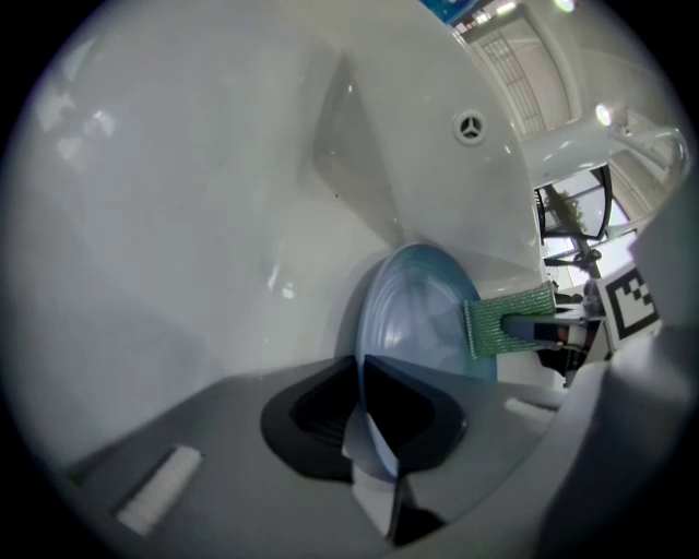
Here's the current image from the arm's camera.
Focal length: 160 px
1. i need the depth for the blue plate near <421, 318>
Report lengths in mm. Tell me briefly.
It's 160 millimeters away.
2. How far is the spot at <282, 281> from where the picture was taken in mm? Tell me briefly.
Its depth is about 90 millimeters.
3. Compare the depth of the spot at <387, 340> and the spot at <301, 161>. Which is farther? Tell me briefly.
The spot at <387, 340> is the more distant one.
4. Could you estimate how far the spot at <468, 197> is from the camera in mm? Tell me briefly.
Close to 126 millimeters.
